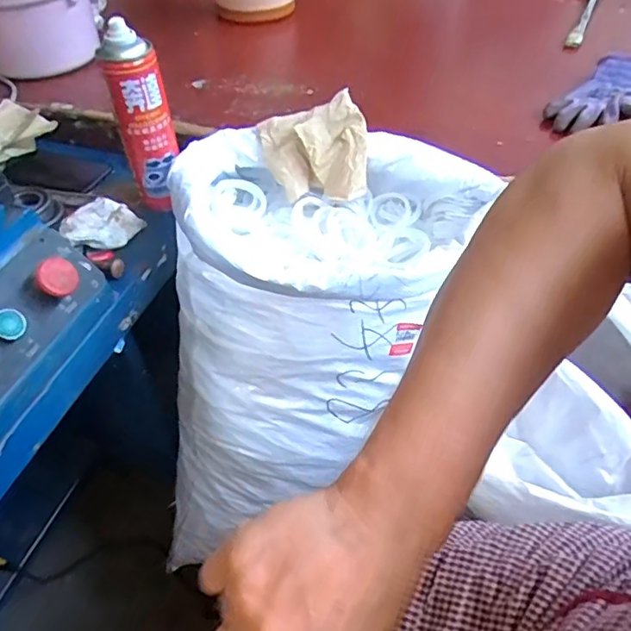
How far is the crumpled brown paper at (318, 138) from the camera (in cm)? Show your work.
Edges: (345, 88), (345, 200)
Physical size ≈ 13.4 cm
Apparent size = 200 - 88 = 112 px
Focal length ≈ 550 px
Distance from the camera = focal length · physical size / apparent size = 550 · 13.4 / 112 = 65.8 cm
